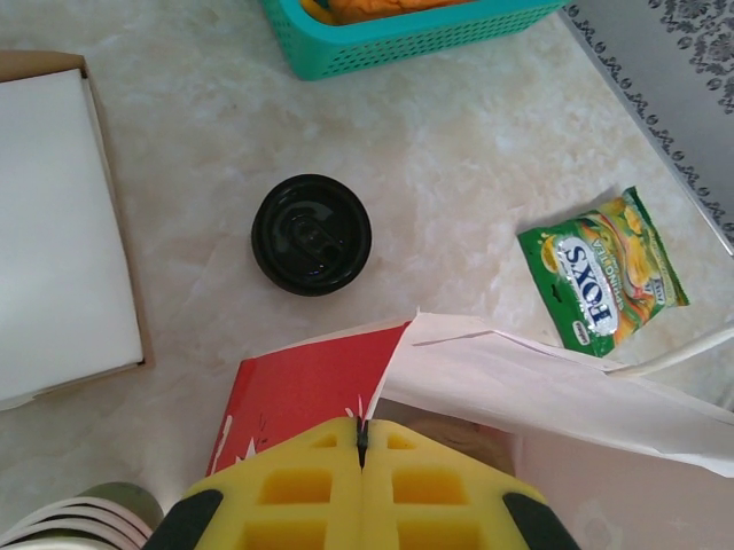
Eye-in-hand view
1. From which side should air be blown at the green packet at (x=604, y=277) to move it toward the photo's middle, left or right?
Right.
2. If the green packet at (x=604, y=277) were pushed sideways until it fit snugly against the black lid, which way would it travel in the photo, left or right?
Left.
